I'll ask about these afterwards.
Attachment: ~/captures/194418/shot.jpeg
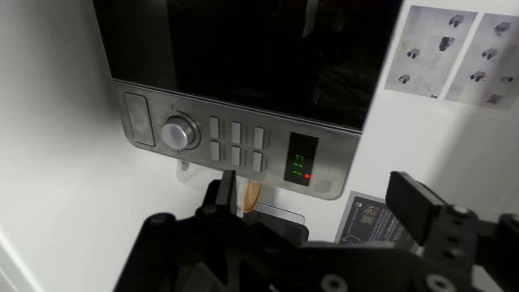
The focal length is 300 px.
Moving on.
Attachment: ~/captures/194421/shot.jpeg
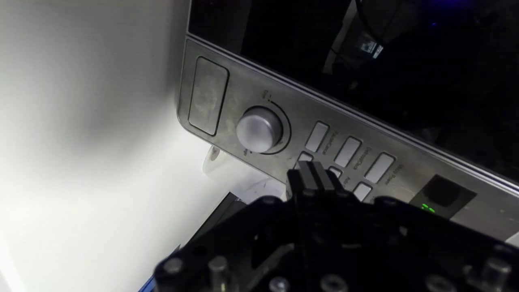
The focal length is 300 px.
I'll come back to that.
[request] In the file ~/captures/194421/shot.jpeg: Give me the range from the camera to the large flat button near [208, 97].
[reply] 22.6 centimeters
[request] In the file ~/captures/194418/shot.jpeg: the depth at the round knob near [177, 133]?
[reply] 28.3 centimeters
